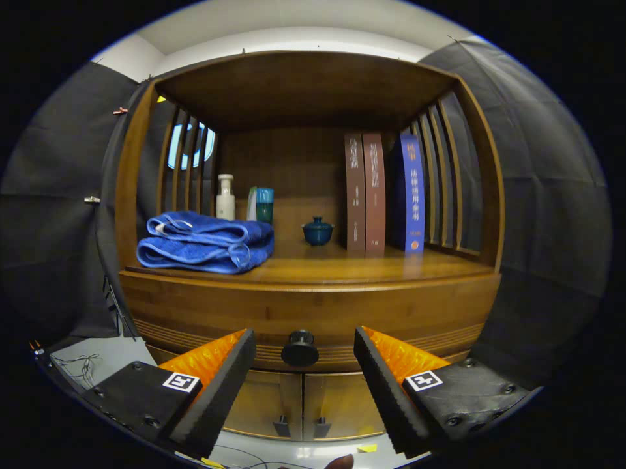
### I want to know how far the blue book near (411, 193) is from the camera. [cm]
37.2 centimeters

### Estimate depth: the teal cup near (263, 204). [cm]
43.0 centimeters

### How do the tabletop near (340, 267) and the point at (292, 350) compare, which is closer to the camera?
the point at (292, 350)

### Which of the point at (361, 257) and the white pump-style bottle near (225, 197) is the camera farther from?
the white pump-style bottle near (225, 197)

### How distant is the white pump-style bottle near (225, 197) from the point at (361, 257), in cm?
31.6 centimeters

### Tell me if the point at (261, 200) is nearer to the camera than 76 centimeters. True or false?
true

